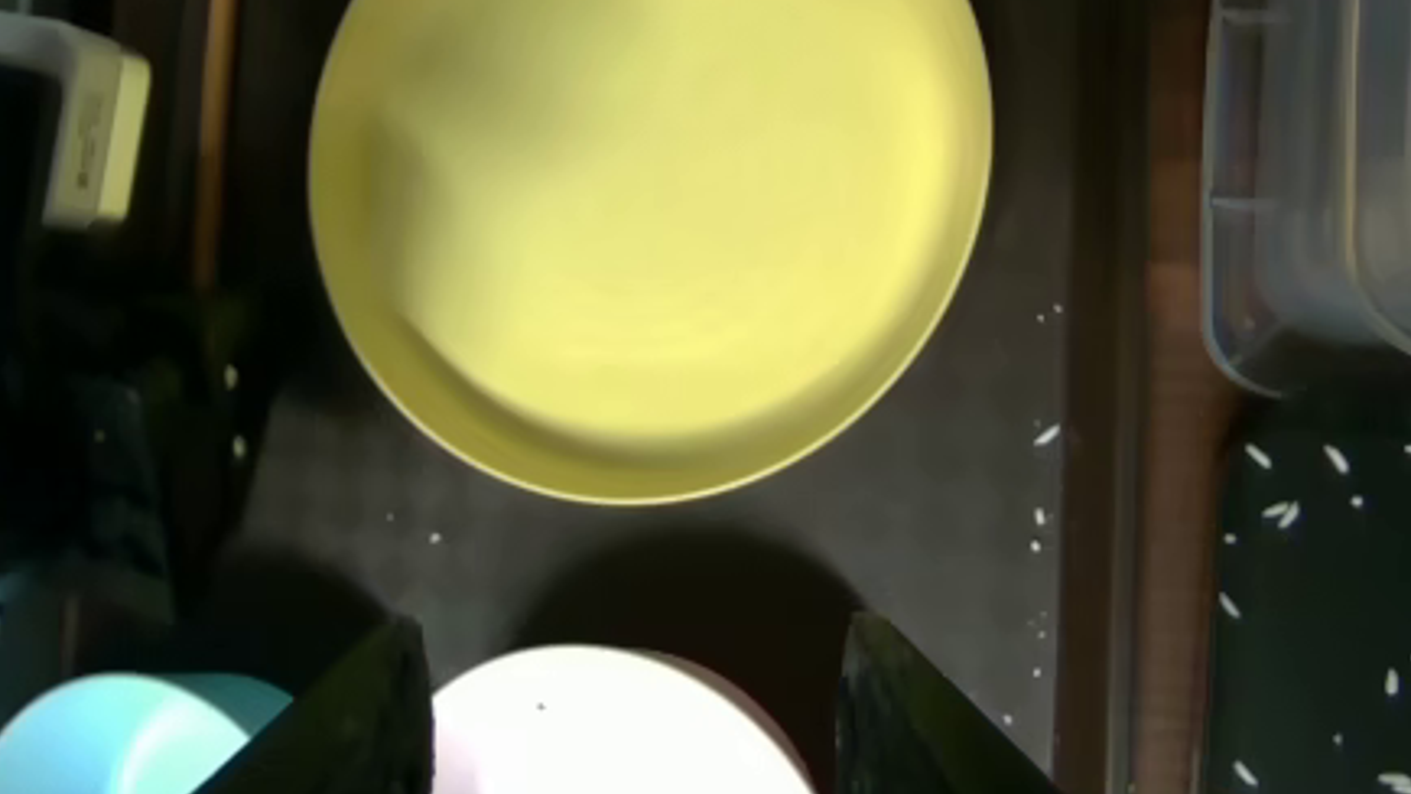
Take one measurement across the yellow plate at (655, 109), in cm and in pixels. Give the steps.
Actual span ≈ 18.7 cm
Edge pixels: (313, 152), (989, 152)
Apparent span = 989 - 313 = 676 px
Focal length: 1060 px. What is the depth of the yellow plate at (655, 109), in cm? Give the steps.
Depth = focal length × actual span / apparent span = 1060 × 18.7 / 676 = 29.3 cm
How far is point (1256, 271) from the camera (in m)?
0.24
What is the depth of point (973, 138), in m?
0.26
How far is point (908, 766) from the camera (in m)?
0.07
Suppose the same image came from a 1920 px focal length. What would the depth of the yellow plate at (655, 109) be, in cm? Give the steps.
Depth = focal length × actual span / apparent span = 1920 × 18.7 / 676 = 53.1 cm
